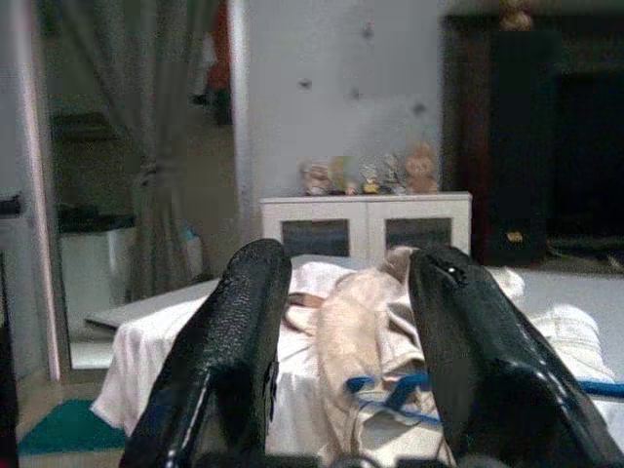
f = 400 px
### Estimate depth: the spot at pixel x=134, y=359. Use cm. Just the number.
59.6

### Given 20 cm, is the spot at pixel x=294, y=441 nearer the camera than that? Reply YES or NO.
NO.

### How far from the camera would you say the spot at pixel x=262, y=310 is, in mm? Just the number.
68

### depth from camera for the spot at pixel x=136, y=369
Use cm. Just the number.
58.8

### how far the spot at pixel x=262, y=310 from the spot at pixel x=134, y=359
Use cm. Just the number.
61.6

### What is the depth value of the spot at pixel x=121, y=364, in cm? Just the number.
61.1

